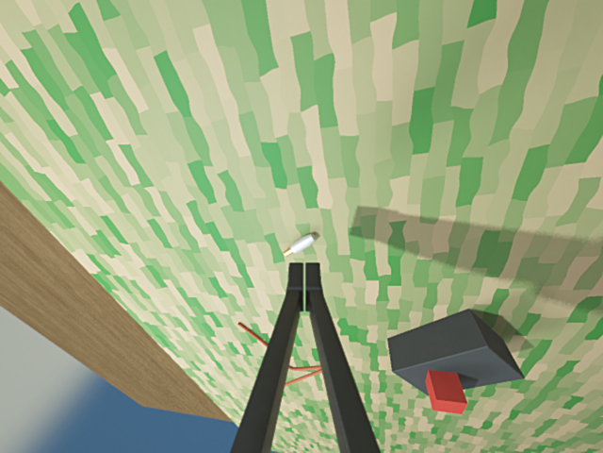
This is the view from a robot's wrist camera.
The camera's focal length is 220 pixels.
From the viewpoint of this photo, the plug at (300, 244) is 7.3 in away.
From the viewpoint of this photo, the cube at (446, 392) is 7.6 in away.
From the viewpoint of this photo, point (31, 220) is 68.4 in away.
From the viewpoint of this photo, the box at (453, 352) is 7.5 in away.
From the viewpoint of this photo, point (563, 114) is 4.6 in away.
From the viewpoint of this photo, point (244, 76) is 5.2 in away.
